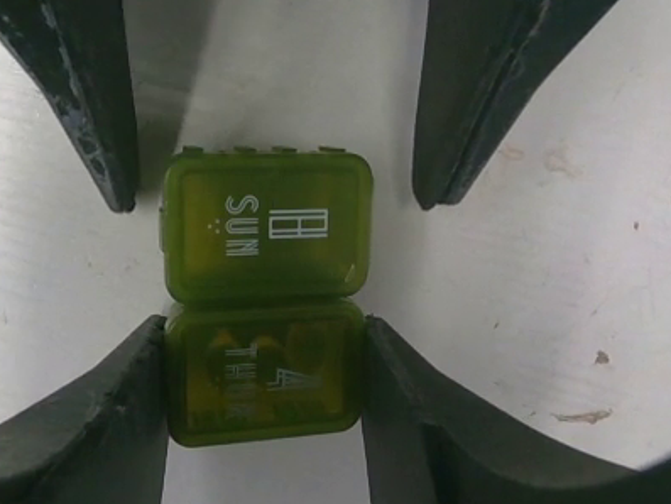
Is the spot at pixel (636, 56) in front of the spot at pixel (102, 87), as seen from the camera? no
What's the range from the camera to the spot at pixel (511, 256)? 6.6 inches
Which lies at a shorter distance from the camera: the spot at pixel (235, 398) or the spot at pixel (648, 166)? the spot at pixel (235, 398)
